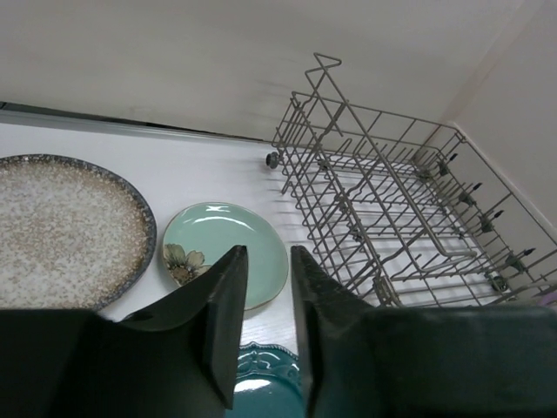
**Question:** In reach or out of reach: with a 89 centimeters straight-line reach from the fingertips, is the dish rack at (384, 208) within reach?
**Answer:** yes

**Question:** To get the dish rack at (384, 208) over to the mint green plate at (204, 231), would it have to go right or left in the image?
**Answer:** left

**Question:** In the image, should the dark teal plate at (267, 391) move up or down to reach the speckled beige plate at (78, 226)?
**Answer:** up

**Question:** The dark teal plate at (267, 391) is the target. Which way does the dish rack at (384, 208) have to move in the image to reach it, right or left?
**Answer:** left

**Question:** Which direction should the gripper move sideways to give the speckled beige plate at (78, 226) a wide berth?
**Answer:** right

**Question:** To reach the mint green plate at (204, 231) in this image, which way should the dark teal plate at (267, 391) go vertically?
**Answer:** up

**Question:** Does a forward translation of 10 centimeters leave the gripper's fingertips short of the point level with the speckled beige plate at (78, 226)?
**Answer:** yes

